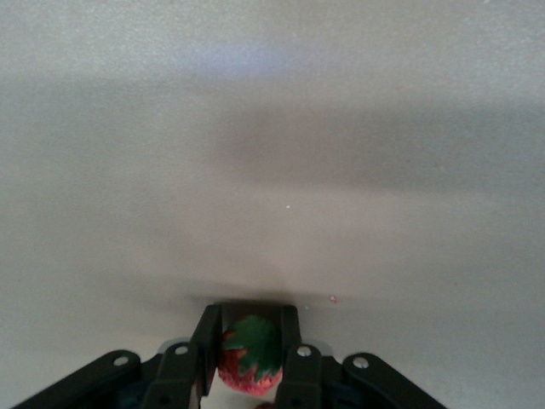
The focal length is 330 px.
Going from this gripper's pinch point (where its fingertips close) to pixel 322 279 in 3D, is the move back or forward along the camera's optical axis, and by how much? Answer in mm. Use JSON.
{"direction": "back", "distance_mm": 18}

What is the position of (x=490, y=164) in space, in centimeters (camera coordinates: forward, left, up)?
(12.2, -8.1, 1.6)

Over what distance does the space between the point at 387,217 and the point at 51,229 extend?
0.150m

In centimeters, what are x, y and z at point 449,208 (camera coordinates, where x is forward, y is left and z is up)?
(12.9, -6.9, -0.1)

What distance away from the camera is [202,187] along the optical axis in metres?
0.137

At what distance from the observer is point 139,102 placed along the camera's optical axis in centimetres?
12.7

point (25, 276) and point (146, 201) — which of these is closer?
point (146, 201)

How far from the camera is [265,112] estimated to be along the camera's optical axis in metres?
0.124

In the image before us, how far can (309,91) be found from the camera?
12.0cm

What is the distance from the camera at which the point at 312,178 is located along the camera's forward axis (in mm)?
131

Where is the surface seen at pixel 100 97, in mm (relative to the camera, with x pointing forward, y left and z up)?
(128, 68, 42)

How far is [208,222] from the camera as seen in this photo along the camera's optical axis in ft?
0.465

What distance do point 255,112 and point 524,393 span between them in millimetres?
179

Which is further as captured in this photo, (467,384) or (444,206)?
(467,384)

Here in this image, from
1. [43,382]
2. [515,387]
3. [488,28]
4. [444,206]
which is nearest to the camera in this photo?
[488,28]

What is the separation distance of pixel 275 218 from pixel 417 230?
0.058 metres

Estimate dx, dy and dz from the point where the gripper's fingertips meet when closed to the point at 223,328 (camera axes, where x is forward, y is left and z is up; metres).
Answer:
(-0.004, 0.014, 0.000)

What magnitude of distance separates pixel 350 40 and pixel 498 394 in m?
0.174

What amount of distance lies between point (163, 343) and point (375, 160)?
0.445 ft

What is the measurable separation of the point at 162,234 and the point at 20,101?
0.254 ft

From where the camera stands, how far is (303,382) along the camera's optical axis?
0.096 metres

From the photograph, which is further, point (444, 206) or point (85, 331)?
point (85, 331)

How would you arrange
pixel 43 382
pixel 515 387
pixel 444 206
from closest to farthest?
pixel 444 206
pixel 515 387
pixel 43 382

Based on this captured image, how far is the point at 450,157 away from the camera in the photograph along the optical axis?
0.123m

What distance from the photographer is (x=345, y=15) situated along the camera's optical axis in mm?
111

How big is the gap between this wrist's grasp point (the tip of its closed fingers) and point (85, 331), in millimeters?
88

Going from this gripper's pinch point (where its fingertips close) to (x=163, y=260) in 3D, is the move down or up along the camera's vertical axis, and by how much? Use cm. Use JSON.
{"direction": "up", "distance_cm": 3.5}
